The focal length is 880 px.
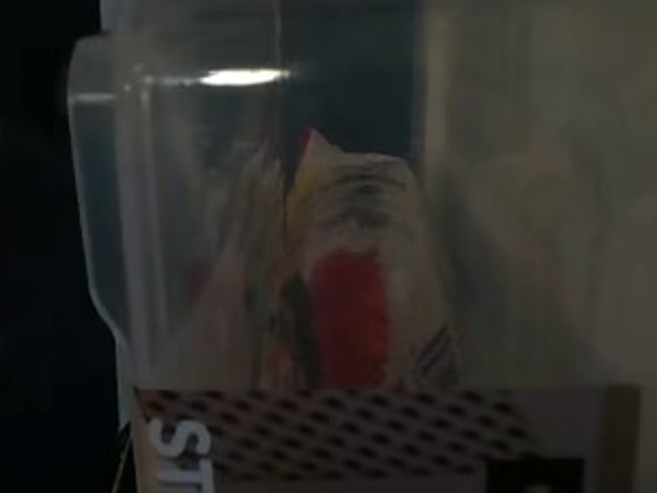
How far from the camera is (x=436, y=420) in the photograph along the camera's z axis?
7.1cm

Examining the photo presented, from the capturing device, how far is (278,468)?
0.069 m

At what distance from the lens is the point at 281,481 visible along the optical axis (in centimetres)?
6.9

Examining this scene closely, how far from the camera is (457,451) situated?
71 millimetres

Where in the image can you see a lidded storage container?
(502,324)
